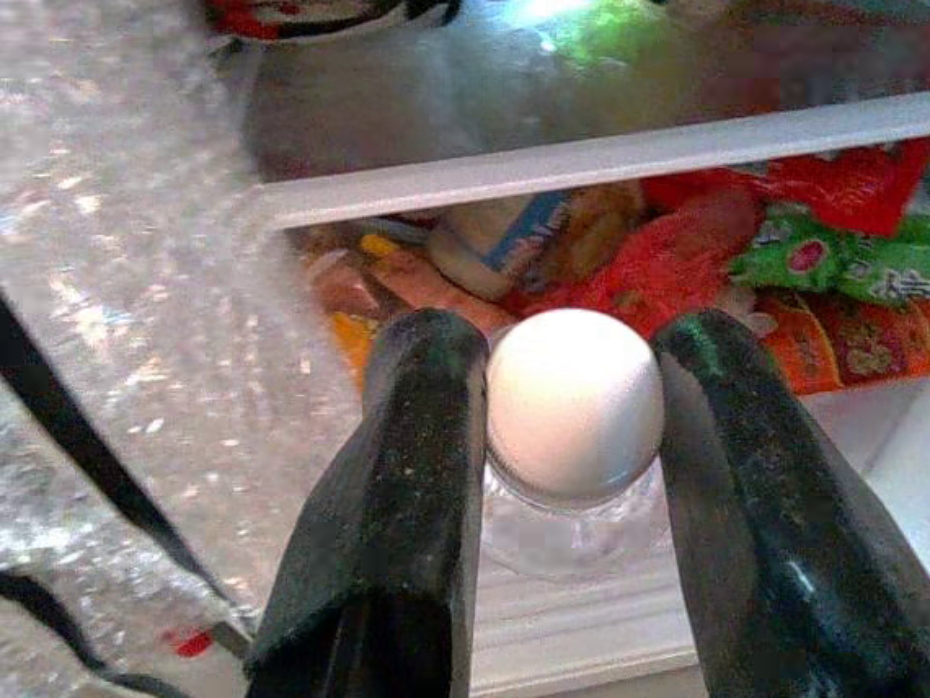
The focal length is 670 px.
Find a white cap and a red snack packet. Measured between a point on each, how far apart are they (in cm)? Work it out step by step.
White cap: pixel (575, 395), depth ~ 9.0 cm
Red snack packet: pixel (836, 341), depth ~ 49.7 cm
Offset in the image plane ~ 22.8 cm
Depth offset = 49.7 - 9.0 = 40.7 cm
Distance = sqrt(offset in the image plane**2 + depth offset**2) = sqrt(22.8**2 + 40.7**2) = 46.7 cm
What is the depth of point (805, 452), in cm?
6.6
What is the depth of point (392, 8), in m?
0.512
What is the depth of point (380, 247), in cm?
54.0
